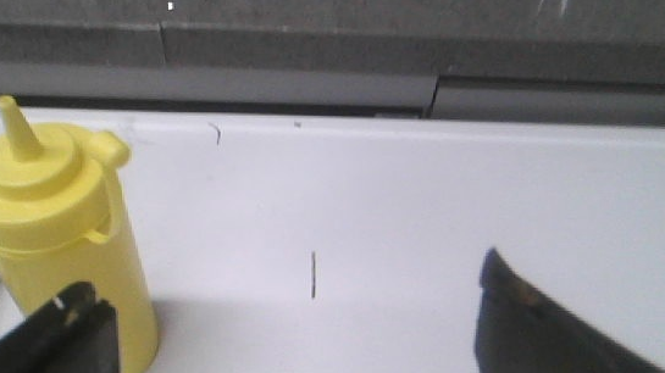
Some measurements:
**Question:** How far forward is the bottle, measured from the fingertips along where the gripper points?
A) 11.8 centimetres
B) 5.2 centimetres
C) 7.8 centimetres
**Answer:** A) 11.8 centimetres

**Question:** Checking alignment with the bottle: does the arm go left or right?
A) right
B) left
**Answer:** B) left

